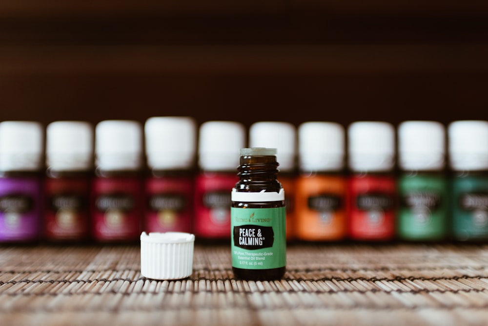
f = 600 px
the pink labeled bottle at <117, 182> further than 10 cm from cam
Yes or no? Yes.
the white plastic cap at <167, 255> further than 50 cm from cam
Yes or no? No.
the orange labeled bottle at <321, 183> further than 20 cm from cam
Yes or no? Yes.
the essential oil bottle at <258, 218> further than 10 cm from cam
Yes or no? Yes.
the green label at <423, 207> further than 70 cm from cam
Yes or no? No.
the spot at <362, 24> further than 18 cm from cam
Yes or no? Yes.
